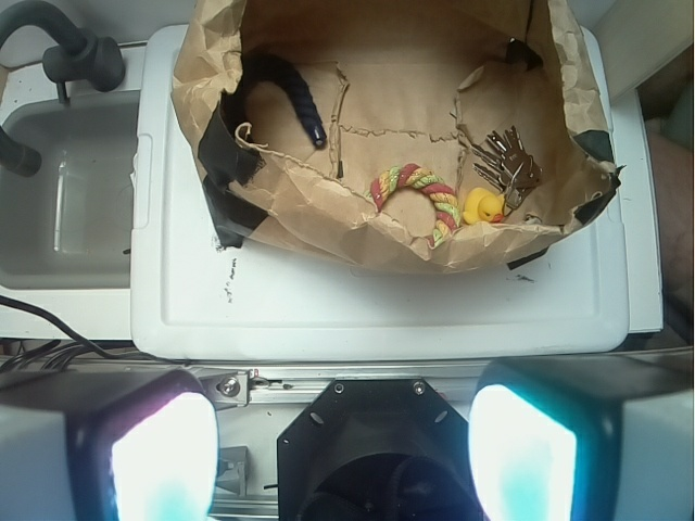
[INFO] the spot at (287, 394) z-depth (mm): 290
[INFO] sensor-to-spot at (151, 233) distance (mm): 301
[INFO] depth order the spot at (263, 156) vs the spot at (207, 325) - farther: spot at (207, 325)
[INFO] real distance the spot at (207, 325) to the spot at (580, 137) (mm): 289
[INFO] the spot at (580, 137) camera distance (mm): 192
[INFO] closest between the spot at (323, 238) and the spot at (247, 74): spot at (323, 238)
